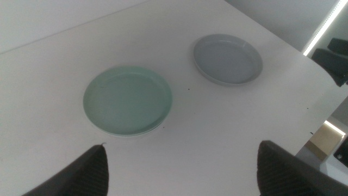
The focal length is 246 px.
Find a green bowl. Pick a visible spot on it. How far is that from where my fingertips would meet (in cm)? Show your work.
Where the fingertips would meet: pixel (184, 158), depth: about 11.9 cm
Green bowl: pixel (128, 99), depth: about 54.1 cm
Forward = object depth - fingertip depth = 54.1 - 11.9 = 42.2 cm
Right of the fingertips: about -11.1 cm
Down from the fingertips: about -2.8 cm
Distance = sqrt(forward^2 + right^2 + down^2) = sqrt(42.2^2 + (-11.1)^2 + (-2.8)^2) = 43.7 cm
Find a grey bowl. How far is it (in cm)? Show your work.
Position in the image: (228, 58)
Opposite edges: (194, 60), (261, 58)
Size in pixels = sqrt((261 - 194)^2 + (60 - 58)^2) = 67 px
True size: about 17.9 cm
Depth = focal length * true size / size in pixels = 246 * 17.9 / 67 = 65.7 cm
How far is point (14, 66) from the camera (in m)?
0.569
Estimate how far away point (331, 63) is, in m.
0.404
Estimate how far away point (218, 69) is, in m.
0.629
